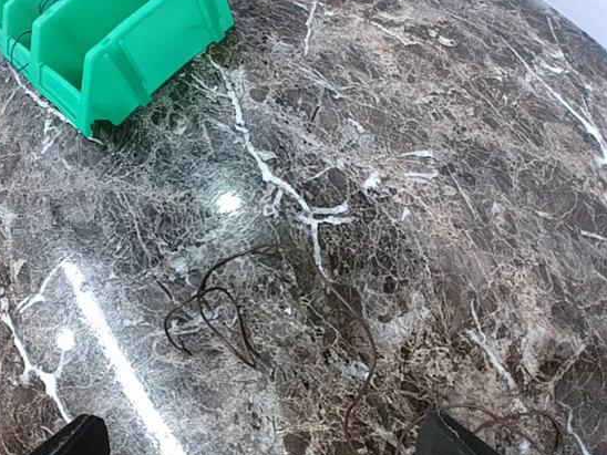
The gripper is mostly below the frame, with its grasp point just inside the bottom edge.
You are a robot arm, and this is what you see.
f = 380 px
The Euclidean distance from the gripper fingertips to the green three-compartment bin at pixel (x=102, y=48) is 25.8 cm.
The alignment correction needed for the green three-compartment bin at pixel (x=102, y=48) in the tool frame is 11.2 cm left and 11.7 cm up.
